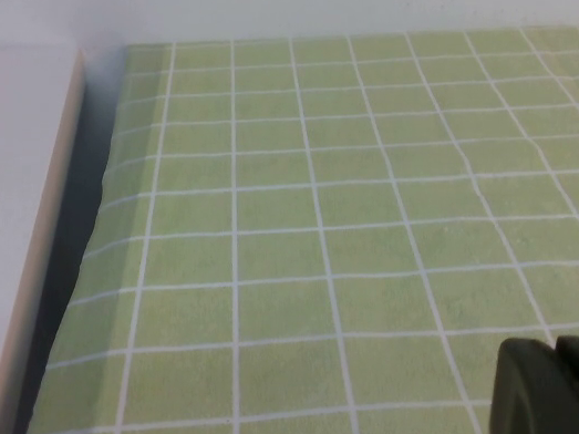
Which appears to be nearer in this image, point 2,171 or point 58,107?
point 2,171

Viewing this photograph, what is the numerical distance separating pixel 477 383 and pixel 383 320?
0.180ft

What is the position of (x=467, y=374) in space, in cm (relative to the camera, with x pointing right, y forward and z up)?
(8.3, 31.2, -7.3)

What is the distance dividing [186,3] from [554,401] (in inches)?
21.82

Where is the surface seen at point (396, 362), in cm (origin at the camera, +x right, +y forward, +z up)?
(5.1, 31.9, -6.9)

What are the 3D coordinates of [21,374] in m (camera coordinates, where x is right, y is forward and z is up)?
(-0.136, 0.340, -0.080)

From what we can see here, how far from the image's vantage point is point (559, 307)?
0.346 m

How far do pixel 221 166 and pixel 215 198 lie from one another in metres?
0.037

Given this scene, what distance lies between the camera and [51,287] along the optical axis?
42.0 cm

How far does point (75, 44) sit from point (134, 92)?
10.9 centimetres

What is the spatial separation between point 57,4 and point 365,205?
343 millimetres

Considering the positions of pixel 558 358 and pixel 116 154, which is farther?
pixel 116 154

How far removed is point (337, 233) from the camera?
1.293ft

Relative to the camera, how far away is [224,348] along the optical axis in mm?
326

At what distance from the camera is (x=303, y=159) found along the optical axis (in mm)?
456

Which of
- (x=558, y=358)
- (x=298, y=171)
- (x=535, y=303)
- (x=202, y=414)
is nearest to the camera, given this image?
(x=558, y=358)

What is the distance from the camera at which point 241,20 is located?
1.967ft

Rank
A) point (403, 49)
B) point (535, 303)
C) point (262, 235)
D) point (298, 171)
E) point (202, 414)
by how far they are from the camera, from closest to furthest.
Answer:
point (202, 414)
point (535, 303)
point (262, 235)
point (298, 171)
point (403, 49)

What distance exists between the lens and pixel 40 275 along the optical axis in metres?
0.393

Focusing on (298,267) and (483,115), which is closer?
(298,267)

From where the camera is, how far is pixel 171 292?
357mm

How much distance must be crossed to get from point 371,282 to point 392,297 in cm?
1.5

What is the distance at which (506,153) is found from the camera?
45.9 centimetres
